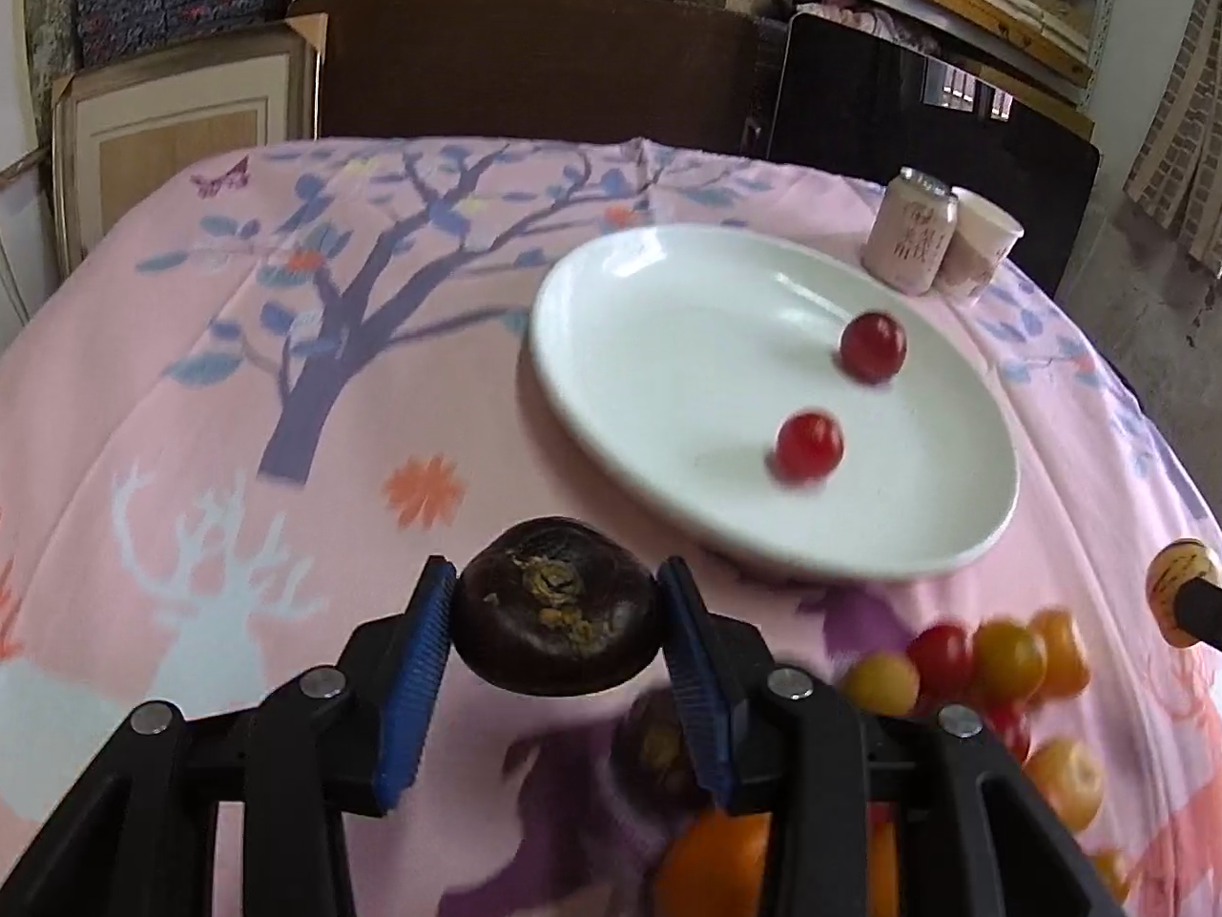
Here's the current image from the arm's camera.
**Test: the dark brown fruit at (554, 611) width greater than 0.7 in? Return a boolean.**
True

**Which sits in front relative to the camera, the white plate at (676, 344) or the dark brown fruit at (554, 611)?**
The dark brown fruit.

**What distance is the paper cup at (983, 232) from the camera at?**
14.1 in.

